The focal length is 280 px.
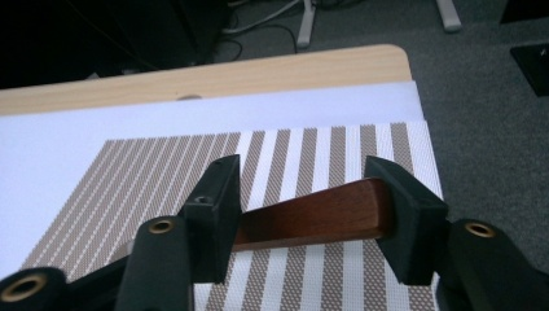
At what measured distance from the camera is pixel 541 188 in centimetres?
88.6

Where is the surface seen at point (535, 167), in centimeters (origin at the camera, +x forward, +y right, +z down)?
(93.3, 87.3, 4.2)

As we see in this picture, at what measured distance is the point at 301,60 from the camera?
33.1cm

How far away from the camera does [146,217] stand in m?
0.21

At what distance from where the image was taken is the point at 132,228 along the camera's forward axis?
21.0 centimetres

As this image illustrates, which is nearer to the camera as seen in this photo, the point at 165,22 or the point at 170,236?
the point at 170,236

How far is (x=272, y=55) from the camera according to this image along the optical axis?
1628 millimetres

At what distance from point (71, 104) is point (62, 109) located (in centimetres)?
1.3

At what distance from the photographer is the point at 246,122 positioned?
0.824ft

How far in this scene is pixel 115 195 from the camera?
235 millimetres

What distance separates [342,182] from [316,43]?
1.61m

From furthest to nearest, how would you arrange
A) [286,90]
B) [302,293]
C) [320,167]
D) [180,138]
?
[286,90] → [180,138] → [320,167] → [302,293]

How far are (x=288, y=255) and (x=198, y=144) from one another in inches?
5.09

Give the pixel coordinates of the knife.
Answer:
[320, 215]

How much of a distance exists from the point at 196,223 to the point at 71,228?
211mm

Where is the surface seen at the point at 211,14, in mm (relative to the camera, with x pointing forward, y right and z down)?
(1679, -373, -840)

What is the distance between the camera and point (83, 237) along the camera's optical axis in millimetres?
216

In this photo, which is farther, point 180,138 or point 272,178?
point 180,138
